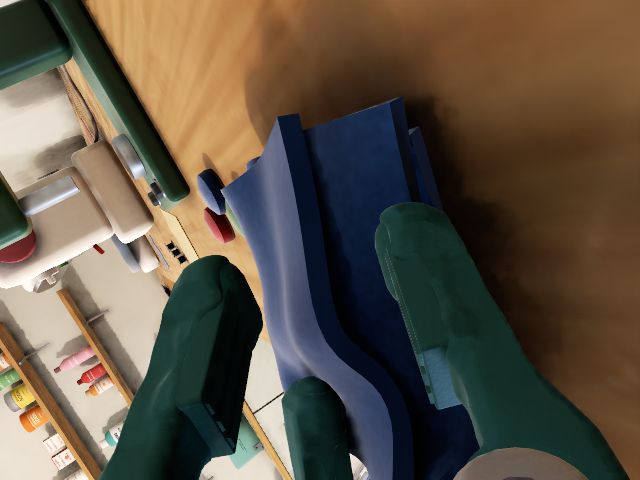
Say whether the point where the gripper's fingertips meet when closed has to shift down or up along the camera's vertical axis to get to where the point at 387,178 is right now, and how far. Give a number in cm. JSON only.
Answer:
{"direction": "up", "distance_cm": 2.1}

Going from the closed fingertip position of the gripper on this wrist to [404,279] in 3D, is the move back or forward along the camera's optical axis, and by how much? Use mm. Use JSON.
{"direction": "back", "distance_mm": 24}

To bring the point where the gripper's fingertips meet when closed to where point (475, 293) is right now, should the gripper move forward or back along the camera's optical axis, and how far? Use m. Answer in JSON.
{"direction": "back", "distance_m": 0.030}

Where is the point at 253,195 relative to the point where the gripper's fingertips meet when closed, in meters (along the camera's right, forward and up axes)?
(-0.019, 0.038, 0.021)

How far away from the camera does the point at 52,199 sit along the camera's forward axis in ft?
1.432

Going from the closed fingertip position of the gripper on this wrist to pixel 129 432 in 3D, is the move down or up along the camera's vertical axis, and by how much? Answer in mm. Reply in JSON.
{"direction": "down", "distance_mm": 25}

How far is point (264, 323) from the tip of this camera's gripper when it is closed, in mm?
362

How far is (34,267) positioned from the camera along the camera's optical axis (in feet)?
2.844

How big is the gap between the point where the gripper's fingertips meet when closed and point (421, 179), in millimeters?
32

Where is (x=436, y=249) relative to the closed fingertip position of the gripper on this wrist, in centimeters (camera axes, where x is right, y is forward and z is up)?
(2.3, -2.0, 0.6)

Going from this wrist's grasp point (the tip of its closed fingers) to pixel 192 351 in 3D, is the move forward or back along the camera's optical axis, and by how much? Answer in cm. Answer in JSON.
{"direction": "back", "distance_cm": 2.3}

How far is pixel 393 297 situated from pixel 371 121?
1.54 inches

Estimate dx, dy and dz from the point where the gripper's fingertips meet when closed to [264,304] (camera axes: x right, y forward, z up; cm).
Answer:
(-1.8, 5.6, -1.4)

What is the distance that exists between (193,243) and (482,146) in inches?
21.77

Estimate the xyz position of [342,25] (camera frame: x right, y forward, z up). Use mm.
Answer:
(5, 125, 50)

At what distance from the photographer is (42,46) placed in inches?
16.72

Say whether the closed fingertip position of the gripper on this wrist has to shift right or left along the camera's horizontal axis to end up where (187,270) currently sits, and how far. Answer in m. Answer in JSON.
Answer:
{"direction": "left", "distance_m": 0.028}

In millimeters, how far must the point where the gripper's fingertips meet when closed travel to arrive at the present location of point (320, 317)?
12

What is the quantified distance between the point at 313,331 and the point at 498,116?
0.065 m

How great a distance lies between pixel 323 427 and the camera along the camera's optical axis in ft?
0.500
